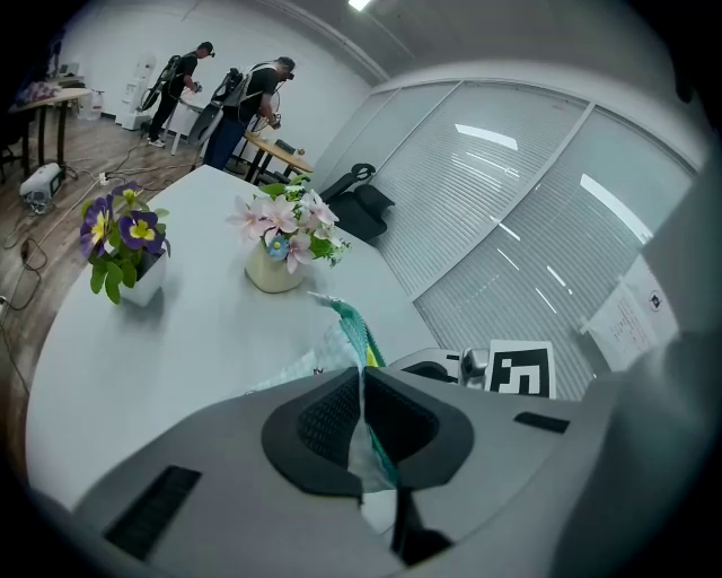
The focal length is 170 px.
Guess how far the surface at (244, 142) is from the lens. (Unit: cm) Reply in plain English.
=> It's 200.6 cm away.
Check whether the distance from the camera to the surface at (482, 238) exceeds 200 cm. True or false?
=> False
Camera distance of the surface at (239, 386) in cm? Reply in plain English.
=> I'd say 17.5 cm.
Camera distance of the surface at (265, 264) in cm? Reply in plain English.
=> The depth is 27.7 cm.
